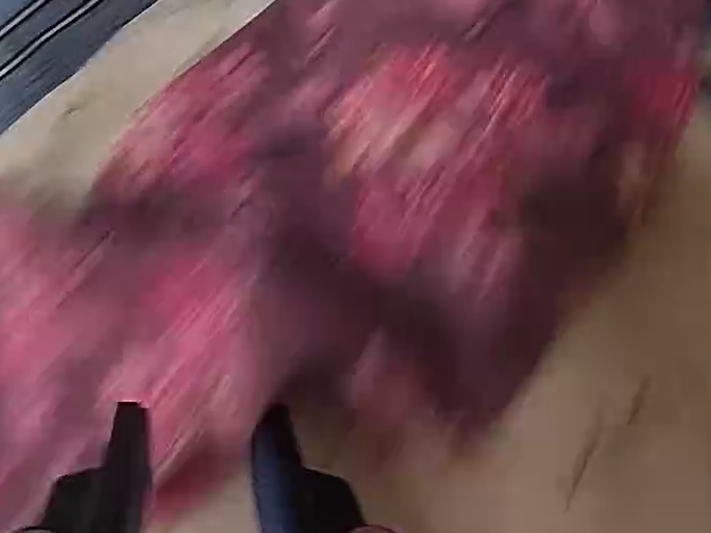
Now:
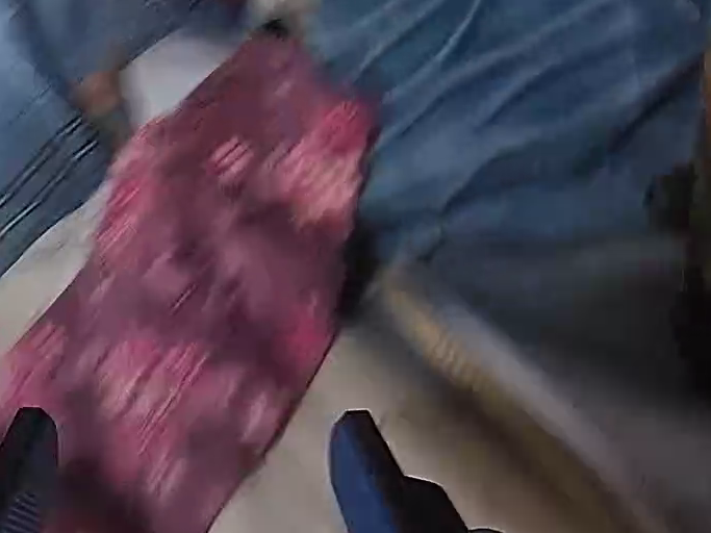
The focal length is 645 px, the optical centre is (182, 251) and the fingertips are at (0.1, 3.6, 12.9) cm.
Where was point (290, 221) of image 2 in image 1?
out of view
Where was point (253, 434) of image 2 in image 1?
[629, 202]
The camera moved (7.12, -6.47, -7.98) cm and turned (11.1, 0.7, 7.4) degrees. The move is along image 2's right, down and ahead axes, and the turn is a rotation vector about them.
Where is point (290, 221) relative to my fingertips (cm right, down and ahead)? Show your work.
Match in image 1: out of view, so can't triangulate
Depth by eye ≈ 23.2 cm
Right of the camera = (x - centre x) · depth / focal length = (290 - 182) · 23.2 / 645 = 3.9 cm
Down from the camera = (y - centre y) · depth / focal length = (221 - 251) · 23.2 / 645 = -1.1 cm
Offset = (right, down, depth) - fingertips = (3.9, -1.1, 23.2) - (0.1, 3.6, 12.9) = (3.8, -4.7, 10.3) cm
Would the fingertips close on that exact spot? no
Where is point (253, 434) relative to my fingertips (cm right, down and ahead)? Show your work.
Match in image 1: (629, 202)
Lens distortion: too large to triangulate
Depth by eye ≈ 20.8 cm
Right of the camera ≈ 2.4 cm
Down from the camera ≈ 6.1 cm
Offset = (right, down, depth) - fingertips = (2.4, 6.1, 20.8) - (0.1, 3.6, 12.9) = (2.3, 2.5, 7.9) cm
Would the fingertips close on that exact spot? no
